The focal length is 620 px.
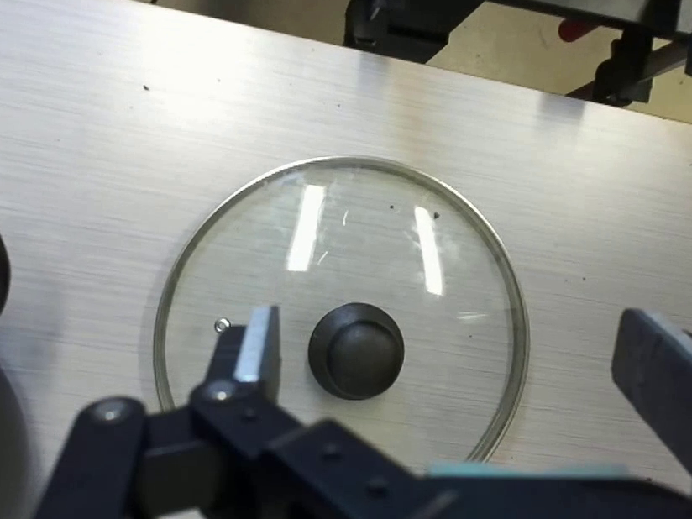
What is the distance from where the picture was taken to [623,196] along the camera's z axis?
0.451 m

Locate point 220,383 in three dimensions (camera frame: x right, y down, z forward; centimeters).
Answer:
(-2.4, 2.3, 11.6)

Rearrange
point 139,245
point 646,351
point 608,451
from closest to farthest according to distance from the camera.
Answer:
point 646,351
point 139,245
point 608,451

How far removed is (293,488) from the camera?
0.090 metres

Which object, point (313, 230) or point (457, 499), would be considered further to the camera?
point (313, 230)

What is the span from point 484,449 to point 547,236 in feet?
0.514

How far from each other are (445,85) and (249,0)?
909 mm

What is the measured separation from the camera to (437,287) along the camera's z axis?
42.5 cm

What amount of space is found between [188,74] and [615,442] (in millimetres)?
398

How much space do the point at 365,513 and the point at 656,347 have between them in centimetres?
9.4

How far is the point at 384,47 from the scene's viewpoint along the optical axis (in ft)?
1.585

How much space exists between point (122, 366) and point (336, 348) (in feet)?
0.474

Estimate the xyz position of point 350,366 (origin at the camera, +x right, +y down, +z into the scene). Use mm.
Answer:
(2, 64, 366)

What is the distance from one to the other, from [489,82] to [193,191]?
218 mm

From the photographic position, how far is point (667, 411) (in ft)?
0.459

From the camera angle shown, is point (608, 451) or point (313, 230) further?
point (608, 451)

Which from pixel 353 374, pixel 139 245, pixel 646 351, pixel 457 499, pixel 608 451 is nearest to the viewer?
pixel 457 499

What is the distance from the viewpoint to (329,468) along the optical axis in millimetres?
89

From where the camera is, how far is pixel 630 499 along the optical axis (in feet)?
0.306

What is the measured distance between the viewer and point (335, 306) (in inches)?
16.14

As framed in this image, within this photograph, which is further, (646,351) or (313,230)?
(313,230)

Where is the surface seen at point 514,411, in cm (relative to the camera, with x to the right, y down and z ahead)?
(11.8, 10.6, 43.5)

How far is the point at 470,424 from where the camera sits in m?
0.428
